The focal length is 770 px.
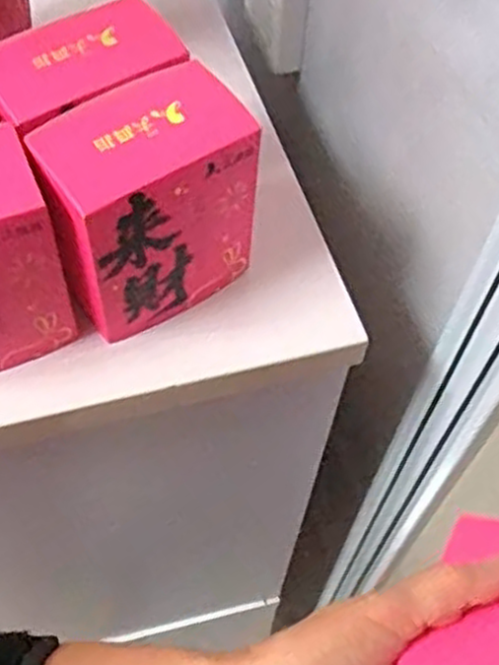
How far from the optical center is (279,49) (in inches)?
26.66

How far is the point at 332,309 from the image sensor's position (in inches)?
18.46

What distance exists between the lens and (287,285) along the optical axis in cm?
48.3

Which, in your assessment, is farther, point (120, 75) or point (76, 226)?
point (120, 75)

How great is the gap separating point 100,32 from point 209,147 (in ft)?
0.352

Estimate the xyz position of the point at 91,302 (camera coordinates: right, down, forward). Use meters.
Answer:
(-0.086, -0.016, 0.413)

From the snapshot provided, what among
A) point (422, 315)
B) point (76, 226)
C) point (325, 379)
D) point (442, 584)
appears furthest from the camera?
point (422, 315)

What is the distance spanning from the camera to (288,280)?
0.484 metres

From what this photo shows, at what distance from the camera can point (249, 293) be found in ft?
1.580

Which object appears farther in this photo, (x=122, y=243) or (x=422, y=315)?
(x=422, y=315)

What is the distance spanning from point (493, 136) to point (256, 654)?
303mm

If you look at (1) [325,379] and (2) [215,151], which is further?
(1) [325,379]

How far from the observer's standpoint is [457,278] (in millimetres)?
489

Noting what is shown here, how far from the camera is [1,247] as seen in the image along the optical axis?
1.210ft

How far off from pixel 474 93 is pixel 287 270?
0.141 metres

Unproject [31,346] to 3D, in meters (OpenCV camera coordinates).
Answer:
(-0.125, 0.008, 0.433)

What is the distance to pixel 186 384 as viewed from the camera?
44.4cm

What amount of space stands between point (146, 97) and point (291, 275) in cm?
14.2

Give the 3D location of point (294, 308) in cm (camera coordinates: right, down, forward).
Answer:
(2.6, -1.3, 47.2)

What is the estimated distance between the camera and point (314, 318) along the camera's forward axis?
0.466 m

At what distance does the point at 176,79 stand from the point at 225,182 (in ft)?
0.200

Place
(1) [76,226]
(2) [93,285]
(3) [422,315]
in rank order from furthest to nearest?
(3) [422,315], (2) [93,285], (1) [76,226]

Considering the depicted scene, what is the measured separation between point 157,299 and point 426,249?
0.644 feet
